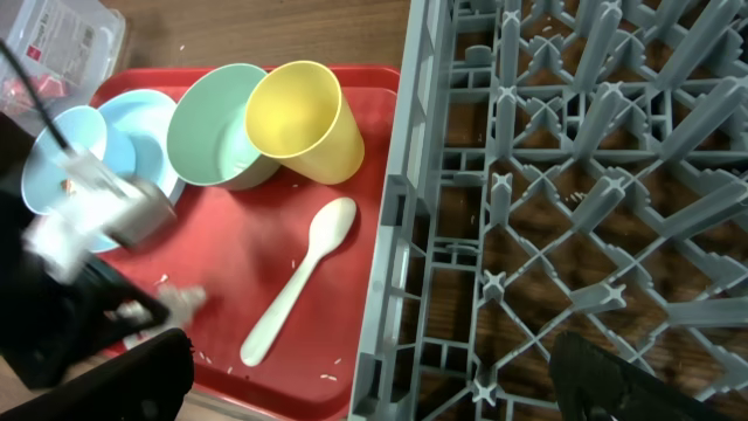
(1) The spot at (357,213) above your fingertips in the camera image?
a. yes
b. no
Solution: a
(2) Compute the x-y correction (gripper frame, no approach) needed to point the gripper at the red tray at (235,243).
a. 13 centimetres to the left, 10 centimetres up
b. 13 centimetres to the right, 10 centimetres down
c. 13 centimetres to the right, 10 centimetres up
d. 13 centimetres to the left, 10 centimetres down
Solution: d
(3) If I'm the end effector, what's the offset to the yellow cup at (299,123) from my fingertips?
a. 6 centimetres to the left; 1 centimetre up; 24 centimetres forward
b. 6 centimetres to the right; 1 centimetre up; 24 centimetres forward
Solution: a
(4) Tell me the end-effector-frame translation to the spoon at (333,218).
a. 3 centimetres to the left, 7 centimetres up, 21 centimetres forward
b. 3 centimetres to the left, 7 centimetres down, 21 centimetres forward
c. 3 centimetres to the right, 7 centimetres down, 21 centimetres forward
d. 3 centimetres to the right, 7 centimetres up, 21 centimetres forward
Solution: b
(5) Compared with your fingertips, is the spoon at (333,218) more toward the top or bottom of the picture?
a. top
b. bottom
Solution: a
